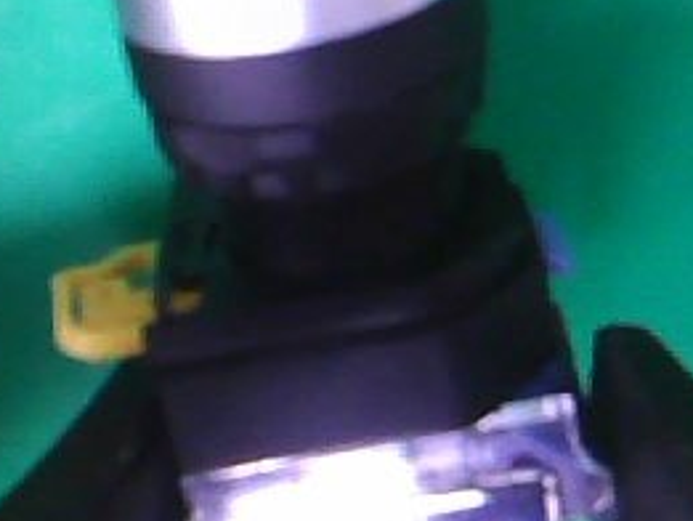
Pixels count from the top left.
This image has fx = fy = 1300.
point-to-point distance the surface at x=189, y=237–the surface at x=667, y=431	45 millimeters
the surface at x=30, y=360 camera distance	146 millimeters
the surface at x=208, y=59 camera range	98 millimeters
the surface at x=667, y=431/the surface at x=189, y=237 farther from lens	The surface at x=189, y=237
